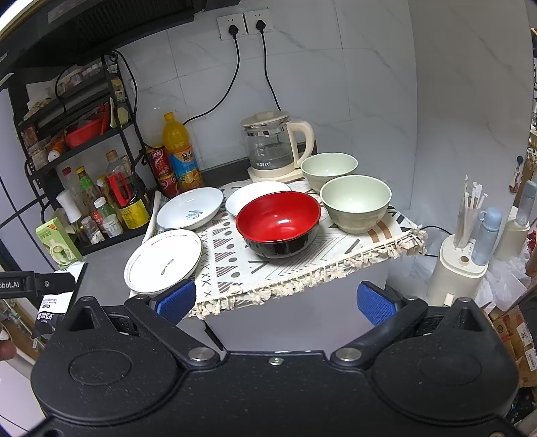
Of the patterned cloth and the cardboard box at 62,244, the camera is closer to the patterned cloth.
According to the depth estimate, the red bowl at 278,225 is 53.1cm from the camera.
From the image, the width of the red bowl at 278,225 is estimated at 15.3cm.
